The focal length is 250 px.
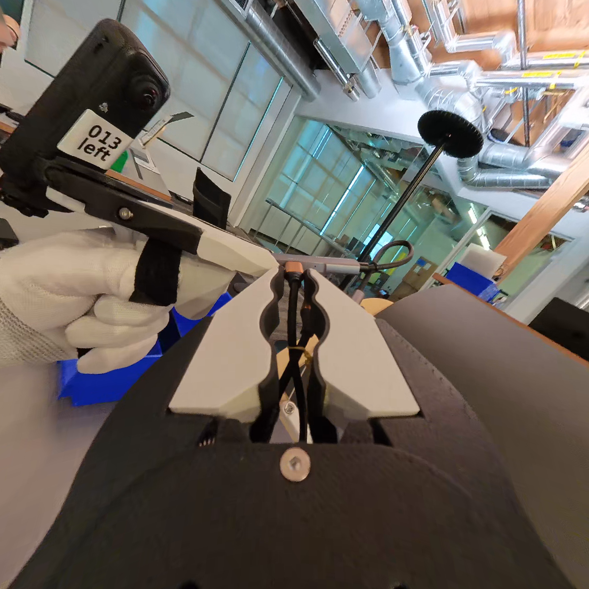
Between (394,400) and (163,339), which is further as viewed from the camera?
(163,339)

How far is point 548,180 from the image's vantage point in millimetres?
2541

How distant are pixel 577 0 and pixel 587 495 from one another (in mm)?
3525

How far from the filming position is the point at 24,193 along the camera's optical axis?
6.01 inches

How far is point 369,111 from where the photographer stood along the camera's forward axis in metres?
3.39

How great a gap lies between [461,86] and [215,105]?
3686mm

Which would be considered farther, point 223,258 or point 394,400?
point 223,258

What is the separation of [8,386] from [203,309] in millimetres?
348

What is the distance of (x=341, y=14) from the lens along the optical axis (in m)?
2.56

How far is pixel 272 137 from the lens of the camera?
4787 mm

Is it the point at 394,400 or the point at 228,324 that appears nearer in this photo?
the point at 394,400

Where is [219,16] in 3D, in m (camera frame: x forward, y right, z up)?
(3.656, -1.114, 4.114)

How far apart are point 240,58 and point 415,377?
5647mm

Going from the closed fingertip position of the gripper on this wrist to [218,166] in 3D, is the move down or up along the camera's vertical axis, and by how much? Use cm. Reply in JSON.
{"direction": "up", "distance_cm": 245.9}

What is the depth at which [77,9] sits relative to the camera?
3008 millimetres

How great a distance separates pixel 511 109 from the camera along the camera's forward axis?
10.217 ft

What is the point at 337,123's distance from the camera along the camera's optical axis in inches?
152.80

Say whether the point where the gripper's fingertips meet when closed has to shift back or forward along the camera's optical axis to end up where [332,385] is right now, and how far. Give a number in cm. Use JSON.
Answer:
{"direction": "back", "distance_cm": 8.3}

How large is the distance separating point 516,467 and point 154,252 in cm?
36.8

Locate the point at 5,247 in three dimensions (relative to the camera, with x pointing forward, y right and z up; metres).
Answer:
(0.550, -0.644, 0.105)

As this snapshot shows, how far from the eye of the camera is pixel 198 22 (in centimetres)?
359.1

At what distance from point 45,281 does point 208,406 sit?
13.7 centimetres

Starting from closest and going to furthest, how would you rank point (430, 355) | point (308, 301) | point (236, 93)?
point (308, 301)
point (430, 355)
point (236, 93)

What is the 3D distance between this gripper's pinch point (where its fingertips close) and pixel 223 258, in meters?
0.04

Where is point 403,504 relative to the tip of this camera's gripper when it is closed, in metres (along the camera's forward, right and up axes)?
(-0.108, 0.019, -0.053)

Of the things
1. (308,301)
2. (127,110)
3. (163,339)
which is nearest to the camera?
(308,301)

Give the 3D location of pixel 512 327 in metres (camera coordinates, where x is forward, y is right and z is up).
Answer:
(0.419, 0.370, -0.056)
